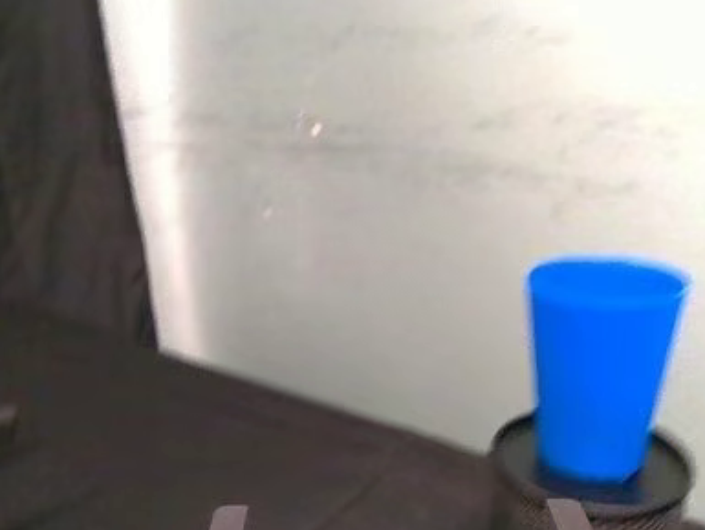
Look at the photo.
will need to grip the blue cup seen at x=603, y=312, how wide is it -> 49 millimetres
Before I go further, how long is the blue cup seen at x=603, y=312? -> 96 millimetres
